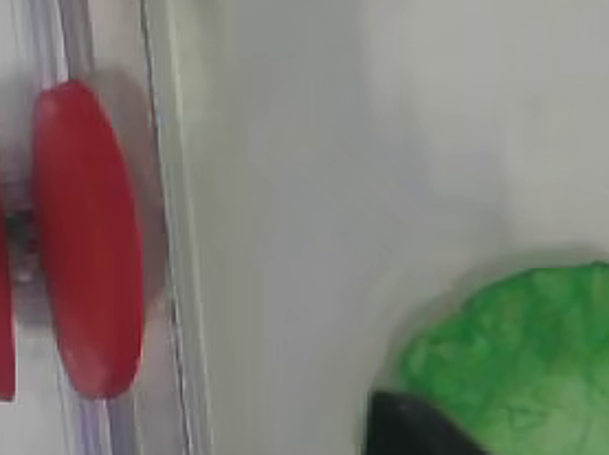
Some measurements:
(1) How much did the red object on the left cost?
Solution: The photo doesn't show its price, so I can't tell.
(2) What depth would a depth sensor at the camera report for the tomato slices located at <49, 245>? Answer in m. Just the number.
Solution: 0.282
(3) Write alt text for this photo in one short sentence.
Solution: Red rounded pieces stand upright at the left, with a green crinkled piece at the lower right on a pale surface.
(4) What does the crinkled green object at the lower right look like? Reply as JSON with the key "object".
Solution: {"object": "lettuce leaf"}
